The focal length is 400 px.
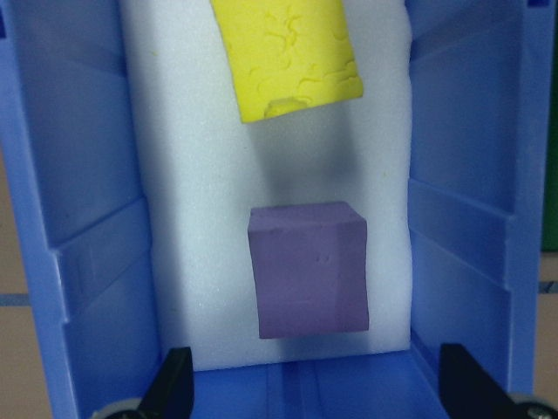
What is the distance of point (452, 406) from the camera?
5.14 inches

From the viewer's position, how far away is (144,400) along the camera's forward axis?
0.110 meters

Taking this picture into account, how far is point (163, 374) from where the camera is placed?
12.1 centimetres

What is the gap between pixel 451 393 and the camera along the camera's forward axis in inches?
5.17

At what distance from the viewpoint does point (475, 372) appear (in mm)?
120
